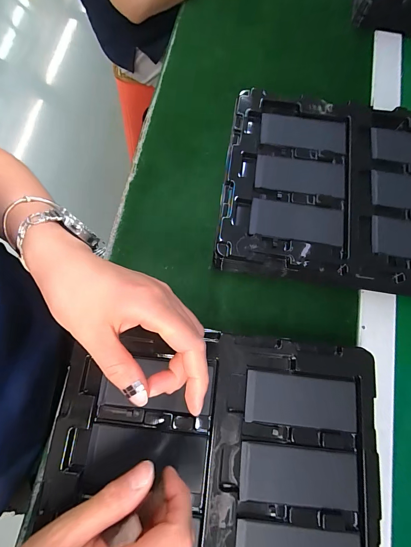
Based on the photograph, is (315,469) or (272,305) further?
(272,305)

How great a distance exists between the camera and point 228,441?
25.2cm

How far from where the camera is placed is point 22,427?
0.254 meters

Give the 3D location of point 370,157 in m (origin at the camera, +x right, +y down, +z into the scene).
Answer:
(0.189, -0.132, 0.330)

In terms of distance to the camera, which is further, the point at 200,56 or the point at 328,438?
the point at 200,56

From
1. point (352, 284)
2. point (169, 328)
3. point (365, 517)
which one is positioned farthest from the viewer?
point (352, 284)

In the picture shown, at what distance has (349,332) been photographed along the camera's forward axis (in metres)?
0.326

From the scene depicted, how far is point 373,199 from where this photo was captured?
318 mm

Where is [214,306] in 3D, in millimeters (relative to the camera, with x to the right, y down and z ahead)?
(10, 37, 330)

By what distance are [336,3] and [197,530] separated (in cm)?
67.7

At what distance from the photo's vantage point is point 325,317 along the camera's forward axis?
32.5 cm

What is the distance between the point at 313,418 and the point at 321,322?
105 millimetres

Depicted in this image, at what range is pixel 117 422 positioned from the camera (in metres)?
0.254

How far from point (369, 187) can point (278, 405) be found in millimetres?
251

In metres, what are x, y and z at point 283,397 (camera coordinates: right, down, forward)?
(0.071, 0.112, 0.261)

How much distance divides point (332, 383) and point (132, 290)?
20.3 centimetres

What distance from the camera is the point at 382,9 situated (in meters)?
0.412

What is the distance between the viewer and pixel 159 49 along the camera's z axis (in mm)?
633

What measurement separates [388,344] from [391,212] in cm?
14.5

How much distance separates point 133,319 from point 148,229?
0.186 metres

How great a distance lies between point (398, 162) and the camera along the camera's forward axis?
1.083ft

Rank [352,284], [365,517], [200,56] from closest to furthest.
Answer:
[365,517] < [352,284] < [200,56]

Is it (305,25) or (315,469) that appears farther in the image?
(305,25)
